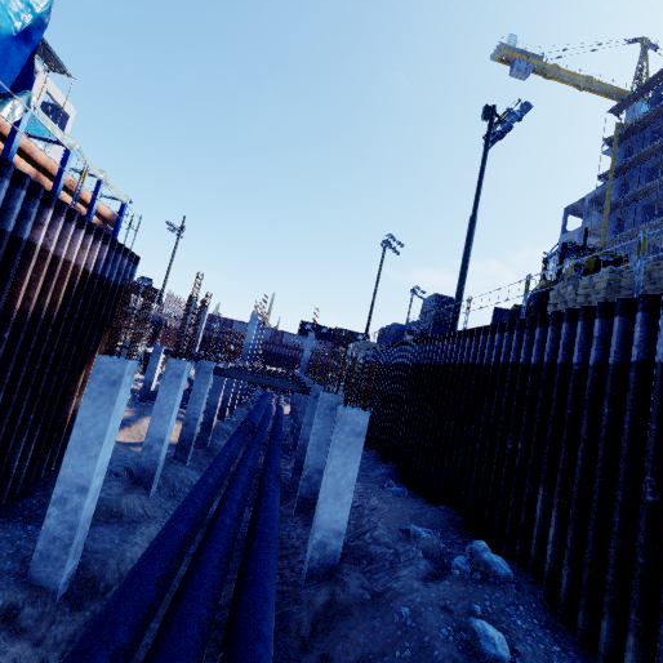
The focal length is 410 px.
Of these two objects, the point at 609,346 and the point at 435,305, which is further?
the point at 435,305

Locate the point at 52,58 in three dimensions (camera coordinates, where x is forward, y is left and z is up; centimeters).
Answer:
(2484, 1666, 1642)

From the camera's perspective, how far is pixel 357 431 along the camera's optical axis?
8814mm

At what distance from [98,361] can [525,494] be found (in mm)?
9414

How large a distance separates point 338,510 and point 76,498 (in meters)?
4.99

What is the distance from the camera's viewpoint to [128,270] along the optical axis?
14.4 metres

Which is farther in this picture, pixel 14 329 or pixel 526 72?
pixel 526 72

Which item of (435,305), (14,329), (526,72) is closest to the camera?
(14,329)

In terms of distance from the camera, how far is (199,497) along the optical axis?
1002cm

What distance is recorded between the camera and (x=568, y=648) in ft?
22.4

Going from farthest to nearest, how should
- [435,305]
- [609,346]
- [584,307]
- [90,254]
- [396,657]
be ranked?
[435,305], [90,254], [584,307], [609,346], [396,657]

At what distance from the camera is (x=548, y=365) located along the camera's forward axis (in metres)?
9.33

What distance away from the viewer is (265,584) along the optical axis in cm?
683

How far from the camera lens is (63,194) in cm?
1140

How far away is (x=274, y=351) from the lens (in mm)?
62970

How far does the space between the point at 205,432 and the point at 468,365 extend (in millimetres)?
15333

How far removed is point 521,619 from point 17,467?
12105 millimetres

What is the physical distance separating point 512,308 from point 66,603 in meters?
17.6

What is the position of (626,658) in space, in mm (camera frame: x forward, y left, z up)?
(6071, -4334, -4769)

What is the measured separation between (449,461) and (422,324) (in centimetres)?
853

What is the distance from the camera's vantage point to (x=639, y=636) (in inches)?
236

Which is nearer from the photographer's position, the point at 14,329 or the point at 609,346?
the point at 609,346

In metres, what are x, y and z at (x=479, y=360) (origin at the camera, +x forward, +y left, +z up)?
(12.84, -4.69, -0.89)
